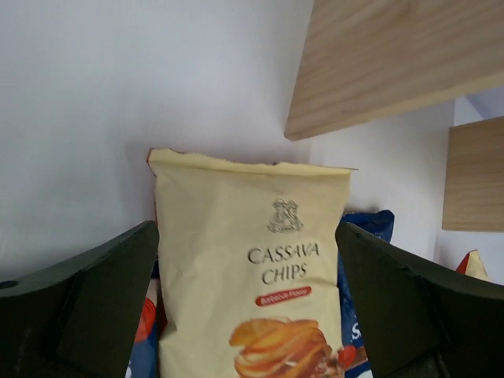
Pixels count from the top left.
remaining end effector advance to the bag near 249,250: 32 millimetres
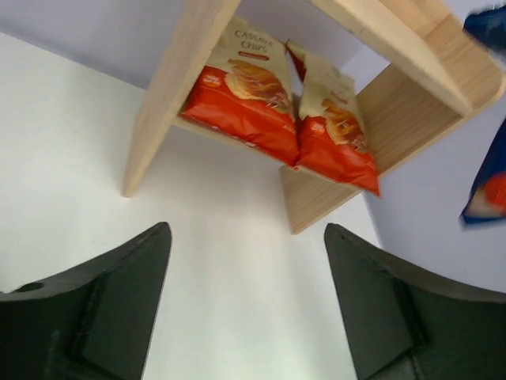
remaining end effector advance to the bag near 239,96: 295 millimetres
